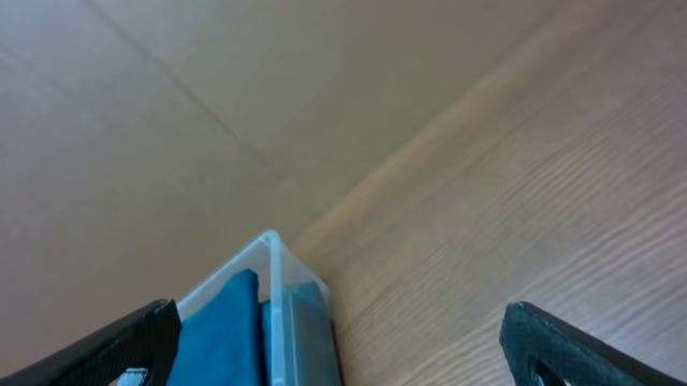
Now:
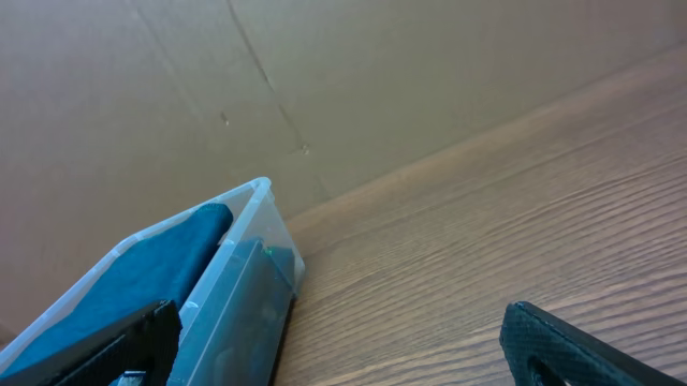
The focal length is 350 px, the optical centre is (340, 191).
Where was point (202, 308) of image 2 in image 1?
[285, 379]
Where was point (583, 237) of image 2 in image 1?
[546, 212]
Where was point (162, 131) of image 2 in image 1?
[150, 208]
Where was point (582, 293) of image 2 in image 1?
[557, 263]
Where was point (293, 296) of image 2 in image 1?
[331, 320]
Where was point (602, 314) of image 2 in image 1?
[575, 278]
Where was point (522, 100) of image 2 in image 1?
[461, 78]
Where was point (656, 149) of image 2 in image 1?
[580, 115]
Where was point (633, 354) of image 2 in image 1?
[602, 305]
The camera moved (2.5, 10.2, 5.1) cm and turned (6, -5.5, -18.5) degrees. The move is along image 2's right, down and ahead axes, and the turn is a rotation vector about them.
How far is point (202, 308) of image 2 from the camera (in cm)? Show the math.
Match in image 1: (285, 379)
Lens distortion: small
Corrected for the turn = (285, 379) rotated by (-6, 5.5, 18.5) degrees = (251, 401)
Shift in y = 401 − 308 = 93 px
Pixels from centre = 401 − 191 = 210 px
Depth = (focal length × move down − pixels from centre × move ahead) ÷ shift = (350 × 10.2 − 210 × 5.1) ÷ 93 = (3570 − 1071) ÷ 93 = 2499 ÷ 93 = 26.9 cm
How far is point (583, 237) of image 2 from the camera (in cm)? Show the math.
Match in image 1: (546, 212)
Lens distortion: small
Corrected for the turn = (546, 212) rotated by (-6, 5.5, 18.5) degrees = (574, 327)
Shift in y = 327 − 237 = 90 px
Pixels from centre = 327 − 191 = 136 px
Depth = (focal length × move down − pixels from centre × move ahead) ÷ shift = (350 × 10.2 − 136 × 5.1) ÷ 90 = (3570 − 693.6) ÷ 90 = 2876.4 ÷ 90 = 32.0 cm
